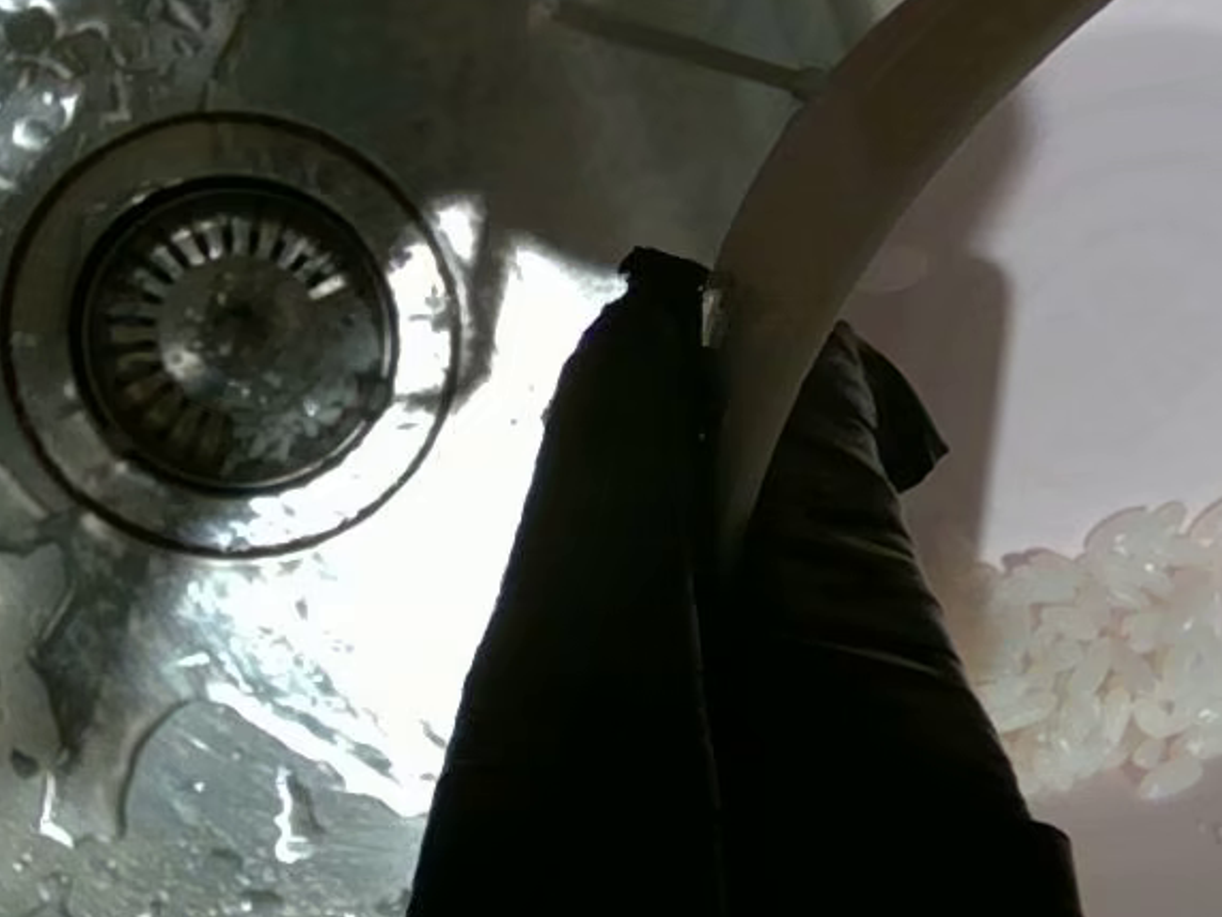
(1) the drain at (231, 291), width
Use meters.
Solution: 0.119 meters
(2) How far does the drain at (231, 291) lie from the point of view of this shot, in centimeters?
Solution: Somewhere near 36.8 centimeters.
